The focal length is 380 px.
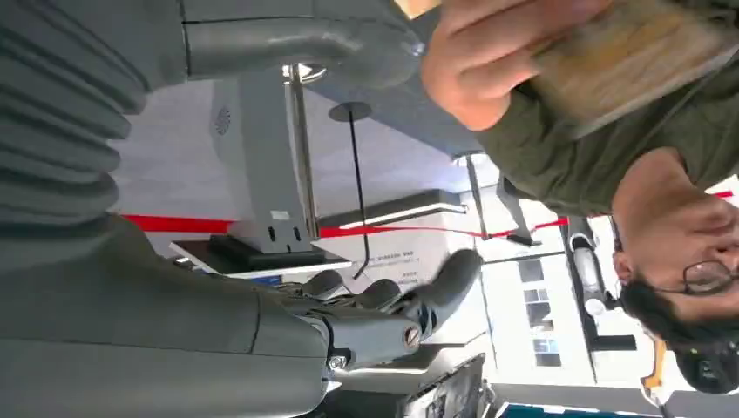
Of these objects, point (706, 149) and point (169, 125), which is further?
point (169, 125)

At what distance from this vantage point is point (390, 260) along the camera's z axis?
5.694m

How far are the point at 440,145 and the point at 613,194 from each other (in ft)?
9.699

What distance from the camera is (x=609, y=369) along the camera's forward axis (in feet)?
14.780

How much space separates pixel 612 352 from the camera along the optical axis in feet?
14.763

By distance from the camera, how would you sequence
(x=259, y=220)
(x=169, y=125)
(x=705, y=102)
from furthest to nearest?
(x=169, y=125) → (x=259, y=220) → (x=705, y=102)

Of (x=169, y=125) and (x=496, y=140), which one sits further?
(x=169, y=125)

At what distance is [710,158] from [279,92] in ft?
3.975

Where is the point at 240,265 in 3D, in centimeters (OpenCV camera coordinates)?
(-36.8, 15.2, 107.1)

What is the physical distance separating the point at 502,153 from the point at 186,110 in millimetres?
2199

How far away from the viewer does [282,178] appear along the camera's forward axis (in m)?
1.274

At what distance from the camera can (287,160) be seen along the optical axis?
130.8cm

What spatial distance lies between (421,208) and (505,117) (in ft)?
16.383

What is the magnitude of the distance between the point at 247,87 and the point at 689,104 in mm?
1171

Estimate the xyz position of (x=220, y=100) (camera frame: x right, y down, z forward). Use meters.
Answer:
(-0.522, -0.387, 1.306)

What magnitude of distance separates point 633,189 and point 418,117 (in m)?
2.328

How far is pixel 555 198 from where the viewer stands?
0.696 metres

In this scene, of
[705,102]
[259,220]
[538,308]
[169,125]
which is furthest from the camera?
[538,308]

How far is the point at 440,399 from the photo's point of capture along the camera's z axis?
2.725 m

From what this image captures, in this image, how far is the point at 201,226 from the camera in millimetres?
1284

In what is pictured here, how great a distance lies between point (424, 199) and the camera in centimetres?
554.4

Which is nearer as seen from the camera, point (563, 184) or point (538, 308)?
point (563, 184)

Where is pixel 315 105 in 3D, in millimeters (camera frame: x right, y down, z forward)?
(-355, -682, 2423)
